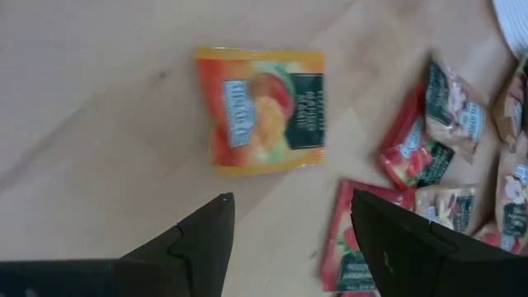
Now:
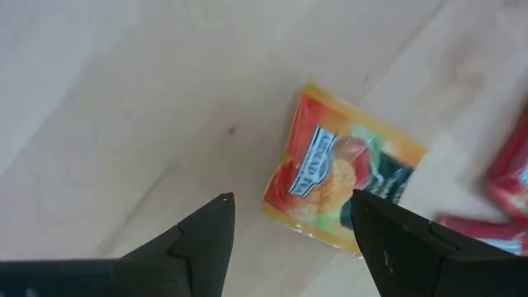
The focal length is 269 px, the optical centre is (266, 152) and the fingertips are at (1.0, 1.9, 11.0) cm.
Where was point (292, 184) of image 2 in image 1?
[231, 139]
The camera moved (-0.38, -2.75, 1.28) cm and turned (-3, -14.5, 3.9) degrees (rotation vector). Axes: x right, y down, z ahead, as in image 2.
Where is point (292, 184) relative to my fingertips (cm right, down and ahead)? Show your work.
In image 1: (231, 139)
Lens distortion: small
Without the rotation = (231, 139) rotated by (3, 14.5, -3.9) degrees = (298, 125)
Shift in y = 125 - 184 = -59 px
Pixels from centre = 125 - 152 = -27 px
Depth = (focal length * move down - pixels from centre * move ahead) / shift = (269 * (-2.75) - (-27) * 1.28) / (-59) = (-739.75 - (-34.56)) / (-59) = -705.19 / (-59) = 12.0 cm
Right of the camera = (x - centre x) * depth / focal length = (292 - 266) * 12.0 / 269 = 1.2 cm
Down from the camera = (y - centre y) * depth / focal length = (184 - 152) * 12.0 / 269 = 1.4 cm
Offset = (right, down, depth) - fingertips = (1.2, 1.4, 12.0) - (1.0, 1.9, 11.0) = (0.2, -0.5, 1.0) cm
Between the fingers? maybe
